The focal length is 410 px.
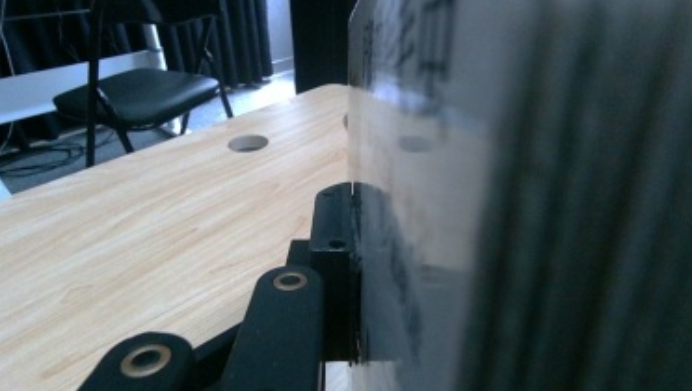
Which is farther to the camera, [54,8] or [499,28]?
[54,8]

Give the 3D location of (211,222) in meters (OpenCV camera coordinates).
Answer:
(-0.122, 0.025, 0.362)

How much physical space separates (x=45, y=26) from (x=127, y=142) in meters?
1.060

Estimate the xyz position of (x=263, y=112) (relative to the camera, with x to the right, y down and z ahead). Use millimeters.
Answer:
(-120, -119, 587)

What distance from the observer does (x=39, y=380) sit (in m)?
0.230

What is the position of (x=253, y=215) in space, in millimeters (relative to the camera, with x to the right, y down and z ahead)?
(-85, 18, 372)

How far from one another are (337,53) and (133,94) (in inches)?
28.02

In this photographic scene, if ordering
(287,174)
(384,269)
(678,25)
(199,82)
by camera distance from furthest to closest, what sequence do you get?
(199,82) → (287,174) → (384,269) → (678,25)

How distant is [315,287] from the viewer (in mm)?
81

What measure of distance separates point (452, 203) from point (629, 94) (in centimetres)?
1.9

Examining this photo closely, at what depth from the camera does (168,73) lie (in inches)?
52.23

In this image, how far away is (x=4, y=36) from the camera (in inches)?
61.56

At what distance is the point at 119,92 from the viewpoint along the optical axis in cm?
116.3

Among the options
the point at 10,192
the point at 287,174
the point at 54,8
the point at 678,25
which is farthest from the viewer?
the point at 54,8

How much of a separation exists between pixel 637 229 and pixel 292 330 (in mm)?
51

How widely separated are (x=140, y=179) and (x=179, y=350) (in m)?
0.412

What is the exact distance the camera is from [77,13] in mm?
1683

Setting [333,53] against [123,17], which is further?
[333,53]

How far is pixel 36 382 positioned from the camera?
22.9cm

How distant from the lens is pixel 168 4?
1.049 m

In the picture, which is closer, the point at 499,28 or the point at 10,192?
the point at 499,28

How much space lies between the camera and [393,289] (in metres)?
0.070

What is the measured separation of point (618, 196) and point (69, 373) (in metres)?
0.293
